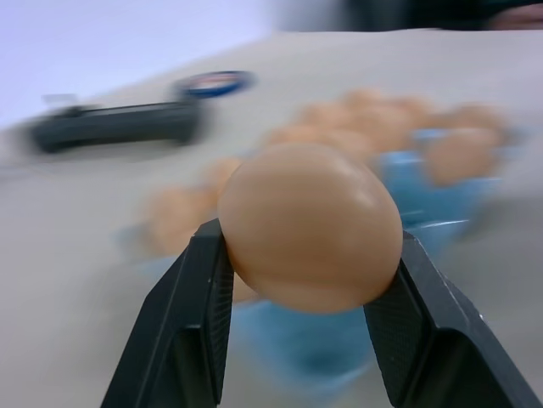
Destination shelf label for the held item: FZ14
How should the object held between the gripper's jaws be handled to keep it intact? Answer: Gently, without squeezing hard
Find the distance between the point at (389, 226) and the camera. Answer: 7.0 centimetres
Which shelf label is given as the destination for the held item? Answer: FZ14
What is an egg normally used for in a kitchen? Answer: It is normally used for cooking, baking or eating.
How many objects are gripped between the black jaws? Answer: One object is gripped between the jaws.
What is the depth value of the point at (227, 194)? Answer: 7.9 centimetres
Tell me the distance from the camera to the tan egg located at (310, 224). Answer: 7.0 centimetres
